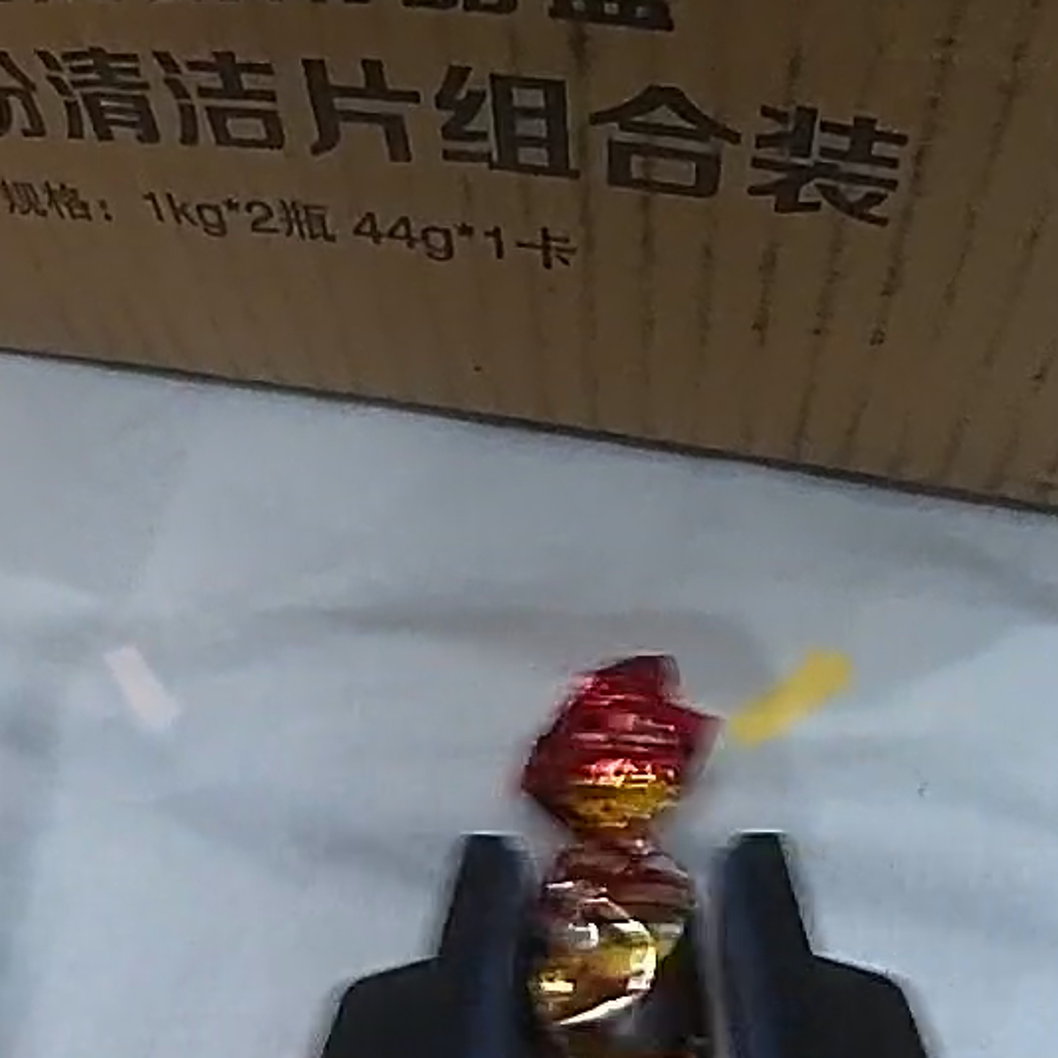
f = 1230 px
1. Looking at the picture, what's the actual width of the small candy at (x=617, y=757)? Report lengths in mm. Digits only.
15
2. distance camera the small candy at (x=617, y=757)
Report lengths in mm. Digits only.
123
